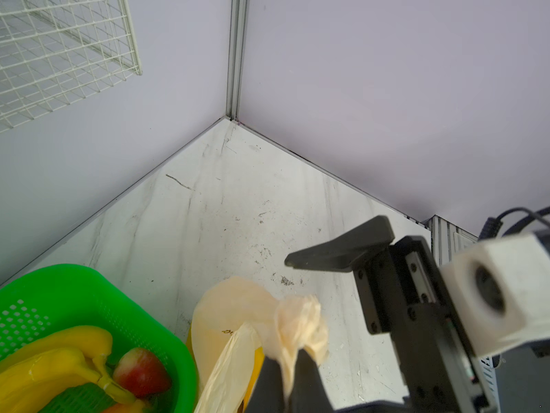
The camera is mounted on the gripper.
* **lateral gap from the fingertips to the green basket @ (64, 296):** Left: 0.308 m
* **sideways and up-down fingertip shift to the yellow banana @ (57, 364):** Left: 0.267 m, down: 0.187 m
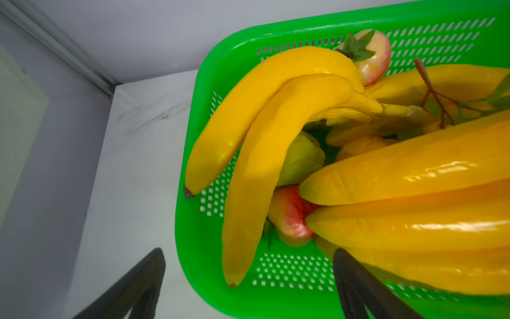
* **lateral gap from the fingertips to the green basket @ (443, 32):** Right: 0.220 m
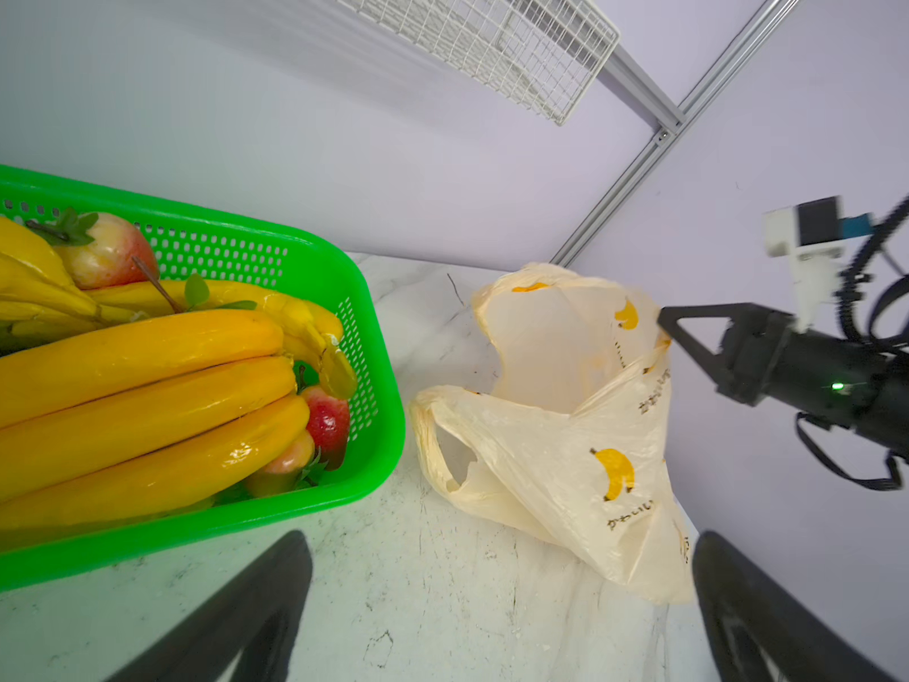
* **lateral gap from the fingertips to the green basket @ (218, 245):** Left: 0.263 m
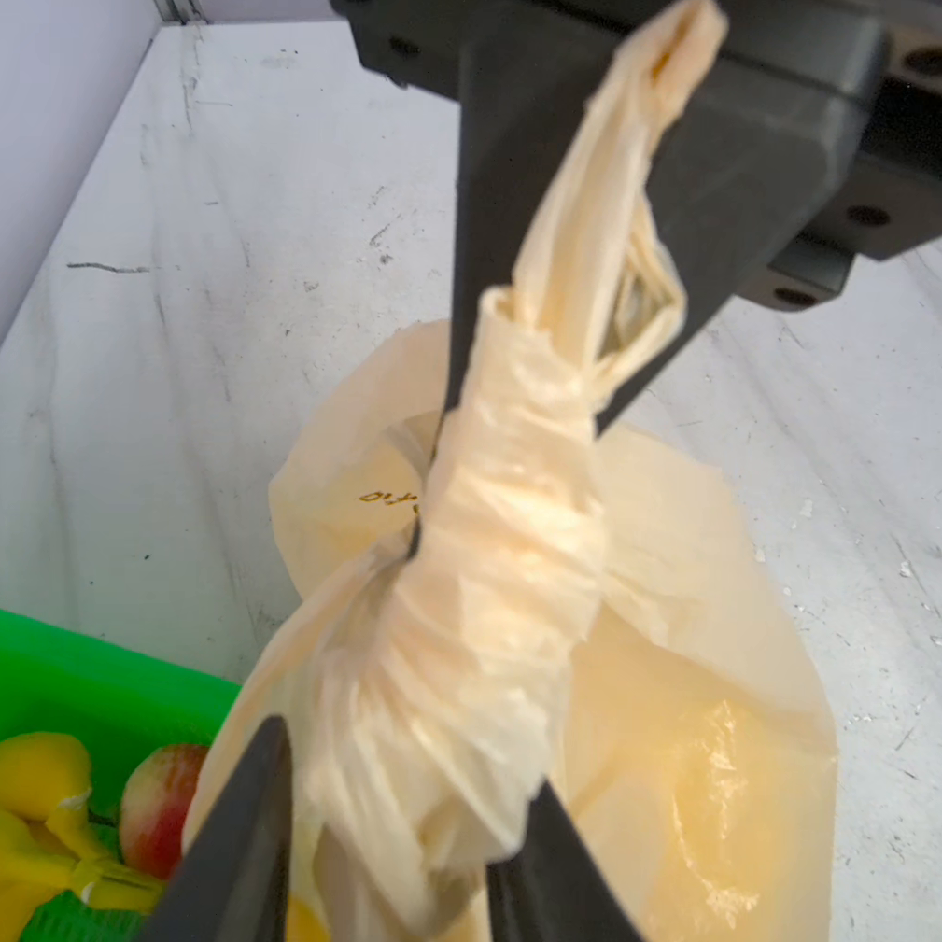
* **lateral gap from the fingertips to the plastic bag @ (454, 678):** Right: 0.007 m
